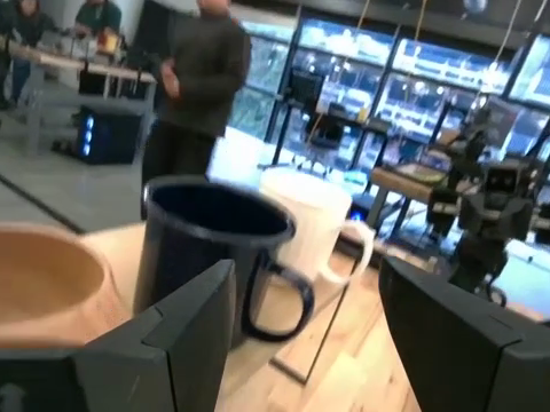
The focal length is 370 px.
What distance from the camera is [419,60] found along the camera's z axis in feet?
13.531

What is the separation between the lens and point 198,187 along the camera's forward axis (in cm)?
27.3

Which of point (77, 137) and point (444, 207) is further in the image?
point (77, 137)

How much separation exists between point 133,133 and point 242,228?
3.261 meters

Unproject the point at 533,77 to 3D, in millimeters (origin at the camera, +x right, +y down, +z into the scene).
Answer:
(2693, -1344, 3864)

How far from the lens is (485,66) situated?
3.908 meters

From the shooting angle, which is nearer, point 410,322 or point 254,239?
point 410,322

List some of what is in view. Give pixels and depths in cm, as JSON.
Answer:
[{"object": "dark mug", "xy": [211, 246], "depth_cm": 20.2}]

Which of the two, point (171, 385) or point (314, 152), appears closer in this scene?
point (171, 385)

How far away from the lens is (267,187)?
326 mm

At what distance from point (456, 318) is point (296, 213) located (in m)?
0.246

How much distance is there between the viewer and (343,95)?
4364 mm

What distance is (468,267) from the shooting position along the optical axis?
725 millimetres

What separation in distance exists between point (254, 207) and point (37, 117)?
3.245 m

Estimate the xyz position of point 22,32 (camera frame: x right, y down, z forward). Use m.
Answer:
(-1.979, -1.359, 2.871)

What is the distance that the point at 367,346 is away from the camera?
553mm

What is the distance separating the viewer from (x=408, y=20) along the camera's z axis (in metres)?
4.238

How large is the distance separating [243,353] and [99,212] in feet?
7.953
